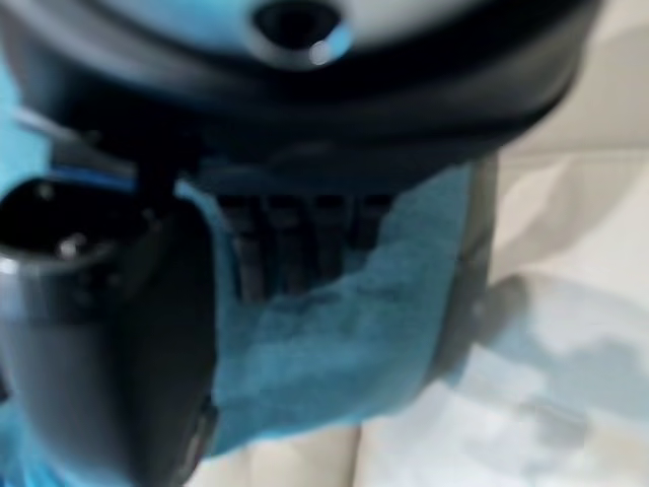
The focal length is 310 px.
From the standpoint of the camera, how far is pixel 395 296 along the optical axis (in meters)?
0.177

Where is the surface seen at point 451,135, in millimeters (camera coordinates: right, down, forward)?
(24, -22, 58)

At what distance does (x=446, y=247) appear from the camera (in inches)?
7.14

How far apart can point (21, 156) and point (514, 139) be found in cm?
16.6

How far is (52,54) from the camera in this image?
4.3cm

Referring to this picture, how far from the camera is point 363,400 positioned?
0.575 feet

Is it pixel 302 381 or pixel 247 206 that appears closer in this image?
pixel 247 206

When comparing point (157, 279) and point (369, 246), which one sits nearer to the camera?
point (157, 279)

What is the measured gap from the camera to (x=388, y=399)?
186mm

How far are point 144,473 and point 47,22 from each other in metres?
0.092

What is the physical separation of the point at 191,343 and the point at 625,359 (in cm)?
23.8

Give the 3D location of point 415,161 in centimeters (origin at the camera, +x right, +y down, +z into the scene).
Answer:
(2.0, -2.0, 6.6)

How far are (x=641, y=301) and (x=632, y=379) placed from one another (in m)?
0.047

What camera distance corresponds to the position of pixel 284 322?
161mm

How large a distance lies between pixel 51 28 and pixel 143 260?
3.7 cm

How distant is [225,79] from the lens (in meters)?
0.047

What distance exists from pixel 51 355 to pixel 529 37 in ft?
0.302

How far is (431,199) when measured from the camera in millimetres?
169

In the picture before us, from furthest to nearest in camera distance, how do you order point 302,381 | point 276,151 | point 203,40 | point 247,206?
1. point 302,381
2. point 247,206
3. point 276,151
4. point 203,40

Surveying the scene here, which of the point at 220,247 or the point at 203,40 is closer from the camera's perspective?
the point at 203,40

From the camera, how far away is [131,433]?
69 millimetres

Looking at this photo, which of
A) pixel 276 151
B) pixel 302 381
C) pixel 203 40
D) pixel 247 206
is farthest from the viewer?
pixel 302 381

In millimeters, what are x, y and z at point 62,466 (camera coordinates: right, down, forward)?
(-60, 49, 69)
